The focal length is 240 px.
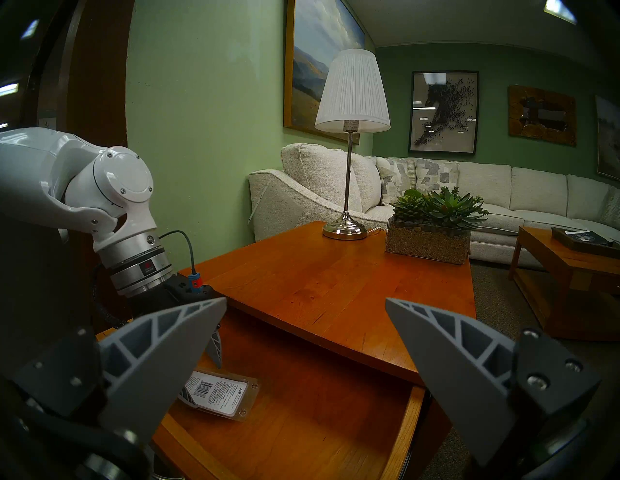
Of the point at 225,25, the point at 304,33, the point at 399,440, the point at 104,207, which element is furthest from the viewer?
the point at 304,33

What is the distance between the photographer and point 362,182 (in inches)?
69.06

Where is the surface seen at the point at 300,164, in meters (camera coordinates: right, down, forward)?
(-0.027, -0.344, 1.087)

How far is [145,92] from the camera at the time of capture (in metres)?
0.67

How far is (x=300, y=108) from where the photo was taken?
139.4 centimetres

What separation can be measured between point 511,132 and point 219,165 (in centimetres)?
323.0

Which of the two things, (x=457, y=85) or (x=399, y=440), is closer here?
(x=399, y=440)

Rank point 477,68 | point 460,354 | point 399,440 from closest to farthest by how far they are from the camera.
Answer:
point 460,354
point 399,440
point 477,68

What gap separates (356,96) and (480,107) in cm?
292.8

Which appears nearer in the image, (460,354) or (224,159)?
(460,354)

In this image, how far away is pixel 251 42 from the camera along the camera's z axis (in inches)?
39.78

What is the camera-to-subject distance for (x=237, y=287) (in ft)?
1.45

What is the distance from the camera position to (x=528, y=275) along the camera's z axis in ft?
5.14

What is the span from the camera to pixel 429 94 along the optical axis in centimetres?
266.3

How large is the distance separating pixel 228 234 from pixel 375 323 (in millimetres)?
903

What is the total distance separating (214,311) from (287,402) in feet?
0.99

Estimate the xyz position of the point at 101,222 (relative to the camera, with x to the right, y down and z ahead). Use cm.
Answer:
(-23.3, -1.8, 23.7)

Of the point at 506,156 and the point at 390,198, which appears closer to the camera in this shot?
the point at 390,198

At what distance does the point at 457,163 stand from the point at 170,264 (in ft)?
9.63

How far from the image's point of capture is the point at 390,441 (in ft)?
0.84

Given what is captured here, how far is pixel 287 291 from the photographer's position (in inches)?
17.06

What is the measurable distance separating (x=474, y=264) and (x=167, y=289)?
2.47 metres

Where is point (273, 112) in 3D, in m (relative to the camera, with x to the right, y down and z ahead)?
(-0.179, -0.686, 1.240)
